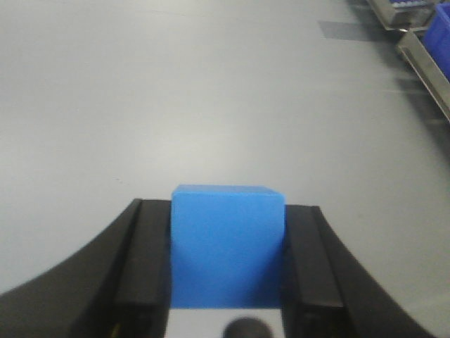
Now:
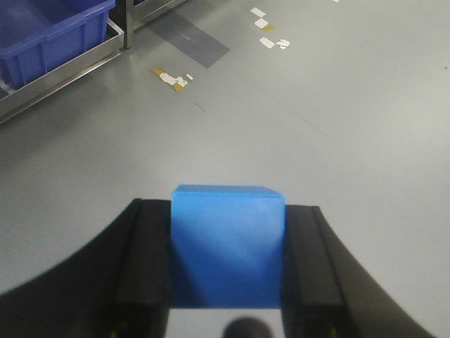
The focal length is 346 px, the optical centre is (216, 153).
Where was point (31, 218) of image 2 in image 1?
out of view
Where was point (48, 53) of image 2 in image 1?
out of view
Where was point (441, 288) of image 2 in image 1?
[324, 152]
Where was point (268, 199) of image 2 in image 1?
moved
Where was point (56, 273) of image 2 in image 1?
on the gripper
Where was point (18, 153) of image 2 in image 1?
out of view
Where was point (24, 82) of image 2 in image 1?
out of view
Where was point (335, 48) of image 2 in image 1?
out of view
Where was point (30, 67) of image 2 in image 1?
out of view
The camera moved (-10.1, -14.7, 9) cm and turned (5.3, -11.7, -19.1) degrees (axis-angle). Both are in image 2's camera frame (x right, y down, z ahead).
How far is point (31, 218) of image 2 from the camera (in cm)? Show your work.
In image 1: out of view, so can't triangulate
Depth ≈ 105.2 cm
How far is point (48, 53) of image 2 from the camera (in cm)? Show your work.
In image 1: out of view, so can't triangulate
Depth ≈ 111.1 cm
